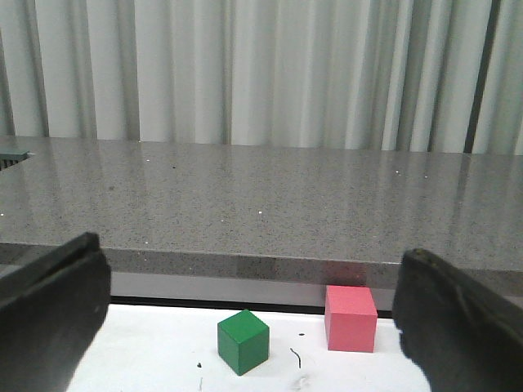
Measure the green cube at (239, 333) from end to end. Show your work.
Physical size: about 6.7 cm
Edge pixels: (229, 317), (258, 365)
Size in pixels = sqrt((258 - 229)^2 + (365 - 317)^2) = 56 px
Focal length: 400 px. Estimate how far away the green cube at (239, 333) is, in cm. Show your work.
Depth = focal length * physical size / size in pixels = 400 * 6.7 / 56 = 47.9 cm
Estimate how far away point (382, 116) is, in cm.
115.8
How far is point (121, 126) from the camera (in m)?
1.228
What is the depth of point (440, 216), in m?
0.724
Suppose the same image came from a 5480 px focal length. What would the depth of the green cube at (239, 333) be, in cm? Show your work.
Depth = focal length * physical size / size in pixels = 5480 * 6.7 / 56 = 655.6 cm
